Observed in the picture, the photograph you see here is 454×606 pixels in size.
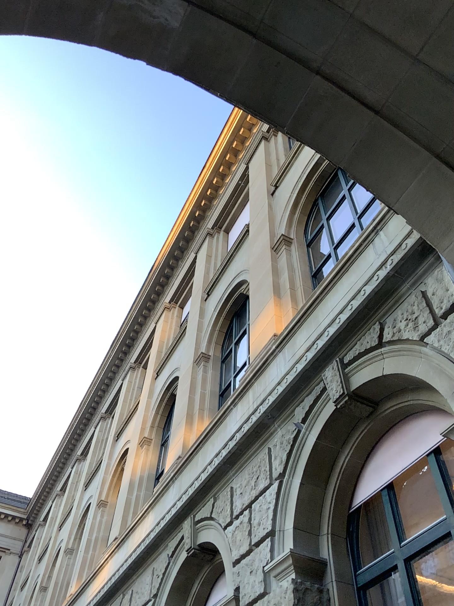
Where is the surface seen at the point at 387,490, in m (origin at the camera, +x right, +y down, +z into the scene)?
(1.45, 1.73, 4.52)

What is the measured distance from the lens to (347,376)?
190 inches

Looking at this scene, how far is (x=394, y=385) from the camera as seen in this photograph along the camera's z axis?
14.5ft

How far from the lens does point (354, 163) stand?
2945mm

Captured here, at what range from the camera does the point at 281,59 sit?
9.18 ft

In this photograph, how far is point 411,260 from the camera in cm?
442

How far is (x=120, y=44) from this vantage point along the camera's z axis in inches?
96.7

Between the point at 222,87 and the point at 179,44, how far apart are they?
1.15ft

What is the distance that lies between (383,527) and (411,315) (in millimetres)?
1874

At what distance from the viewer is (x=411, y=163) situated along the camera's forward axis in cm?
277

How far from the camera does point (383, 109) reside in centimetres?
281

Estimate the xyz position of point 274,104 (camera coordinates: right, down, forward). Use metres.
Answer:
(0.28, -1.12, 2.92)

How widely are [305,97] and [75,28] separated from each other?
1.29 meters

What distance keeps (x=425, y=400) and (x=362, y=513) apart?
138cm

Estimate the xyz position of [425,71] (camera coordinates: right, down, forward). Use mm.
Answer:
(1044, -1183, 2637)

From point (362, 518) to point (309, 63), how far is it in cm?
402

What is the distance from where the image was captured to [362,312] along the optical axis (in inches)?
195
